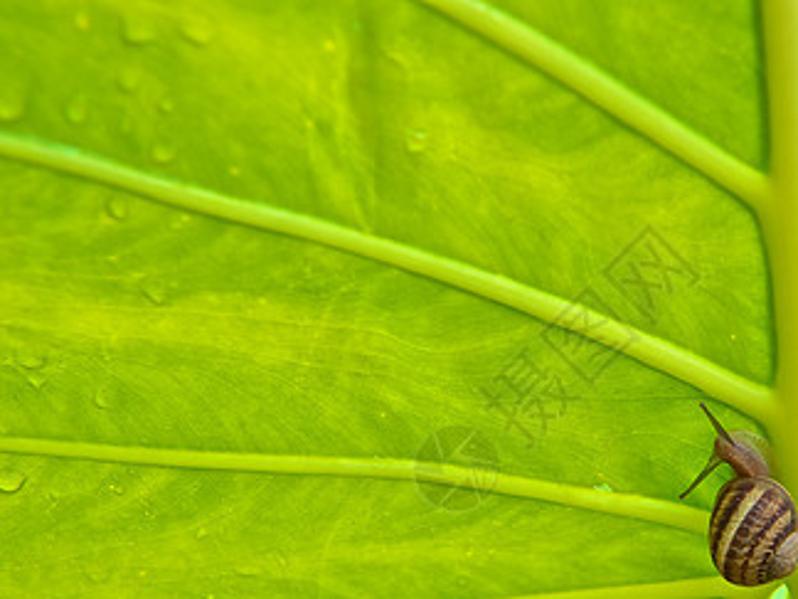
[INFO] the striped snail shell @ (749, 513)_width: 2.0 cm
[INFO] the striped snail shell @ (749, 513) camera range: 37.3 cm
